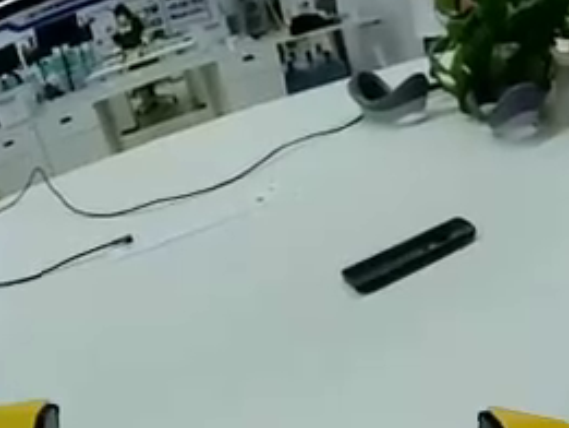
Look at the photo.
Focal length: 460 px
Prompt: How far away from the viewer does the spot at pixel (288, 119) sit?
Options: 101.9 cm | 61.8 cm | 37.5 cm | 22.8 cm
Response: 101.9 cm

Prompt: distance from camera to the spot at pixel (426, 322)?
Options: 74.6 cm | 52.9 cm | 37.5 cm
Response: 37.5 cm

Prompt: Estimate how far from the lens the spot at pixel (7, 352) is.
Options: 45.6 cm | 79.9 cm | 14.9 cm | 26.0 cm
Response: 45.6 cm

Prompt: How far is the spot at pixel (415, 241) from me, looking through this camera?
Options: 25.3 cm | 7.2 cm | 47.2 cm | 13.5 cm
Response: 47.2 cm

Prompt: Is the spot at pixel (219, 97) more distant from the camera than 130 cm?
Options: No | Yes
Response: Yes

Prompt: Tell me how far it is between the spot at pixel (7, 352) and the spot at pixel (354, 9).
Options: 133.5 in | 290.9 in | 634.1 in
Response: 133.5 in

